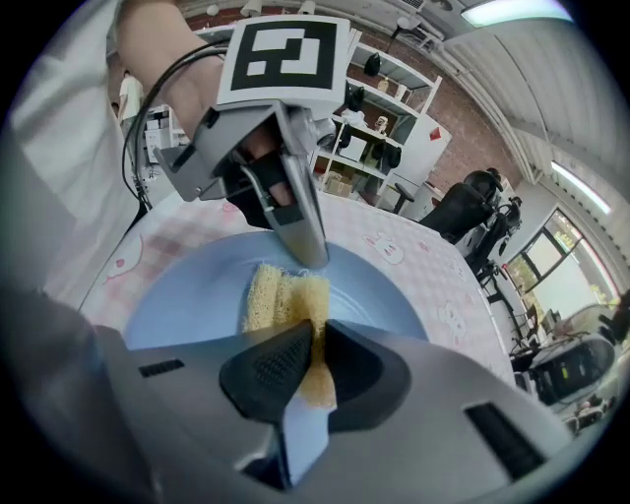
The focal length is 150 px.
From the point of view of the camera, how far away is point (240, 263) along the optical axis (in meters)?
0.14

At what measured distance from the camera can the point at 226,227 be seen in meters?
0.19

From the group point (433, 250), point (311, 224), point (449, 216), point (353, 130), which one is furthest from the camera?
point (353, 130)

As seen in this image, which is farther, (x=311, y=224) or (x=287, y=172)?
(x=311, y=224)

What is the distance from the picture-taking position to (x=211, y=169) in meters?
0.07

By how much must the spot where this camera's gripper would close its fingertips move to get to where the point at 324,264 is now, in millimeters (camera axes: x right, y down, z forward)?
(11, -37, 35)

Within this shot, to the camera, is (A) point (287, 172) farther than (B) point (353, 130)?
No

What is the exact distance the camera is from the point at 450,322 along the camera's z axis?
18.8 centimetres

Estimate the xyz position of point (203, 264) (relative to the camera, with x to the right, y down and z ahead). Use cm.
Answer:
(-10.0, 1.4, 10.6)

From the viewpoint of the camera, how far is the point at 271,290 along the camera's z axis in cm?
12.0

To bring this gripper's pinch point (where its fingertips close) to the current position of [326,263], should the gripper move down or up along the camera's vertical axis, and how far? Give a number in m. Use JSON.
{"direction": "up", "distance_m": 0.038}

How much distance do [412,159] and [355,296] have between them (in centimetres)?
209.4

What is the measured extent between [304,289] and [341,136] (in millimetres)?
1700

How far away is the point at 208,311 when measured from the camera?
103mm

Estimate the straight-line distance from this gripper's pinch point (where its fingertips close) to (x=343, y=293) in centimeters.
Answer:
5.3

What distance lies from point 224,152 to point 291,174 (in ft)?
0.13

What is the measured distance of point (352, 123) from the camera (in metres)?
1.25

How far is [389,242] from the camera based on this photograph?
290 millimetres

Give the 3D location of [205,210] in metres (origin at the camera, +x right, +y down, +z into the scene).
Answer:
(-0.181, -0.059, 0.194)

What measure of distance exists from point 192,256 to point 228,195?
5.9 centimetres

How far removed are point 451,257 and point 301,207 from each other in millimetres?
482

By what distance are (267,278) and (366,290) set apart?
0.322 ft

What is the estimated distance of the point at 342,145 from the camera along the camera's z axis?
1.39 m

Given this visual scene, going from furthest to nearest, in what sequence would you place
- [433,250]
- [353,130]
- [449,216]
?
[353,130], [449,216], [433,250]

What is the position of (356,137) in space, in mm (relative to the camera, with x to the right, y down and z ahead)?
(411, -1251, 1425)

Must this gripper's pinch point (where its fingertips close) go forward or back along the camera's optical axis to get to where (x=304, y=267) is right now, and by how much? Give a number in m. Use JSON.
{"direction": "forward", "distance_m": 0.037}

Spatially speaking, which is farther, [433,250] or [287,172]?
[433,250]
